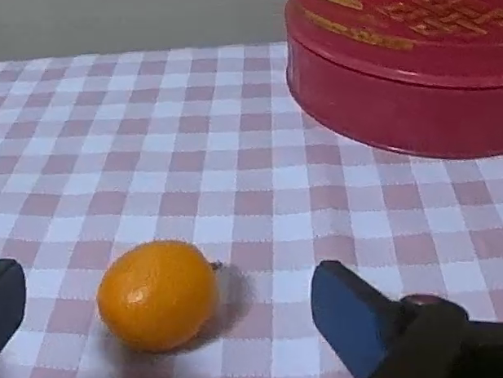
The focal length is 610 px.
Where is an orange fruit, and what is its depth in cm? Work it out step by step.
Location: (160, 292)
Edges: (117, 336), (201, 252)
Span in pixels = sqrt((201 - 117)^2 + (336 - 252)^2) = 119 px
True span ≈ 3.4 cm
Depth = focal length * true span / span in pixels = 610 * 3.4 / 119 = 17.4 cm
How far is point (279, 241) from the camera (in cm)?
21.0
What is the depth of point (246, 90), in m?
0.304
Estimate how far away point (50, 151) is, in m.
0.280
